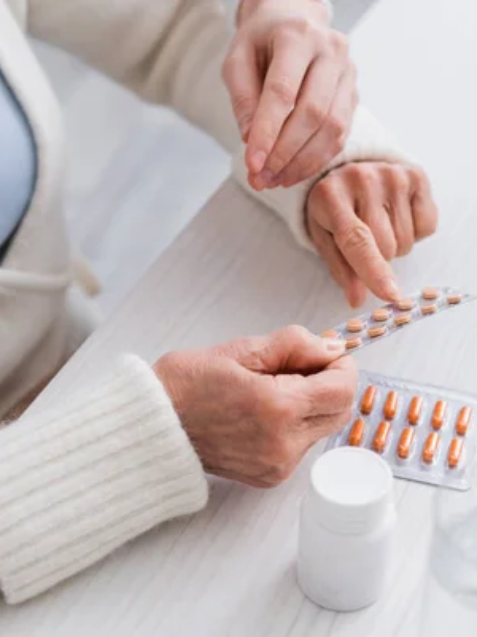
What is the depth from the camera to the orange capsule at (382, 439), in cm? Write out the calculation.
Opposite edges: (387, 421), (375, 452)
Actual size parallel to the image plane ≈ 2.1 cm
Size in the image = sqrt((387 - 375)^2 + (452 - 421)^2) = 33 px
Focal length ≈ 1090 px
Depth = focal length * actual size / size in the image = 1090 * 2.1 / 33 = 69.4 cm
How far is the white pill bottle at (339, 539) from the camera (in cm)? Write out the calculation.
Opposite edges: (358, 447), (334, 611)
Actual size parallel to the image plane ≈ 8.7 cm
Size in the image = sqrt((358 - 334)^2 + (611 - 447)^2) = 166 px
Depth = focal length * actual size / size in the image = 1090 * 8.7 / 166 = 57.1 cm
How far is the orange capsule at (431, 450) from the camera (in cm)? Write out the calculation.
Opposite edges: (435, 431), (426, 464)
Actual size parallel to the image plane ≈ 2.1 cm
Size in the image = sqrt((435 - 426)^2 + (464 - 431)^2) = 34 px
Depth = focal length * actual size / size in the image = 1090 * 2.1 / 34 = 67.3 cm
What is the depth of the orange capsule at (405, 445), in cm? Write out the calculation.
Opposite edges: (408, 426), (401, 459)
Actual size parallel to the image plane ≈ 2.1 cm
Size in the image = sqrt((408 - 401)^2 + (459 - 426)^2) = 34 px
Depth = focal length * actual size / size in the image = 1090 * 2.1 / 34 = 67.3 cm
